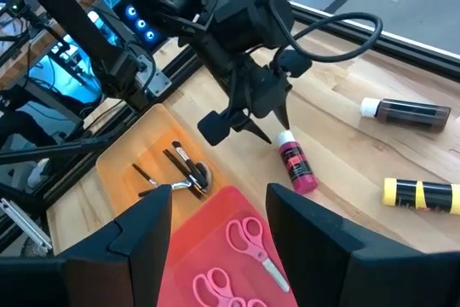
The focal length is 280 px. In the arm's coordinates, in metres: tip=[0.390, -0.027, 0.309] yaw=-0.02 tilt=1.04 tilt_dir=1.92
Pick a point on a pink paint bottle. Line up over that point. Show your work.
Pink paint bottle: at (304, 182)
Spot straight below the gripper: (340, 288)
Offset right in the picture: about -0.009 m
Offset up in the picture: about 0.132 m
Picture right, in the arm's axes = (cos(yaw), sin(yaw)) = (cos(-0.02), sin(-0.02)) = (1.000, -0.020)
Picture up, in the arm's axes = (-sin(yaw), cos(yaw)) = (0.020, 1.000)
Move = offset right * picture right + offset up * picture up = -0.009 * (1.000, -0.020) + 0.132 * (0.020, 1.000) = (-0.006, 0.132) m
Target = tip + move = (0.390, -0.027) + (-0.006, 0.132) = (0.384, 0.105) m
Length of the move = sqrt((-0.006)^2 + 0.132^2) = 0.132 m
Lined up before the move (within 0.02 m)? 0.132 >= 0.02, so no
